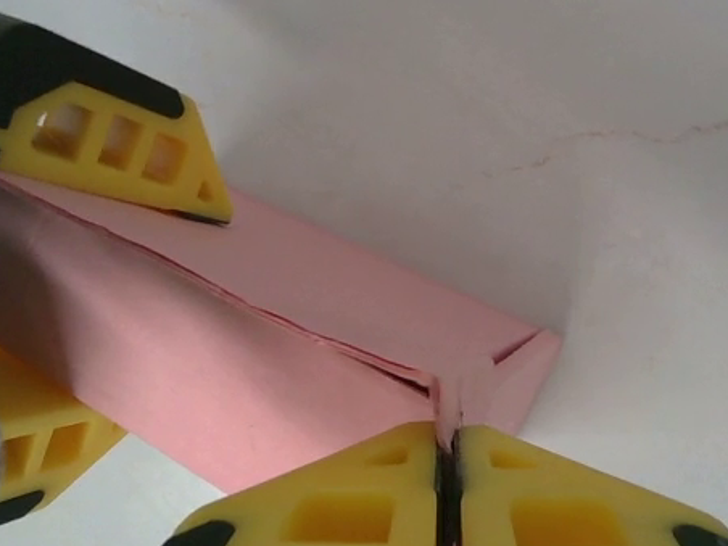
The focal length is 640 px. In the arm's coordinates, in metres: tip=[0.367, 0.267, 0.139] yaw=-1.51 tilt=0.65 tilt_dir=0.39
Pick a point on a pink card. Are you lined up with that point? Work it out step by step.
Pink card: at (255, 345)
Where the gripper would land if lowered vertically: (530, 387)
Gap right in the image ≈ -0.039 m
Gap up in the image ≈ 0.014 m
Image right, in the arm's axes = (cos(yaw), sin(yaw)) = (cos(-1.51), sin(-1.51)) = (0.061, -0.998)
Image up, in the arm's axes = (-sin(yaw), cos(yaw)) = (0.998, 0.061)
Move = gap right · image right + gap up · image up = -0.039 · (0.061, -0.998) + 0.014 · (0.998, 0.061) = (0.012, 0.040) m
Target = tip + move = (0.367, 0.267) + (0.012, 0.040) = (0.379, 0.307) m
Distance to move = √(0.012² + 0.040²) = 0.042 m
Lined up (within 0.02 m)? 0.042 ≥ 0.02, so no
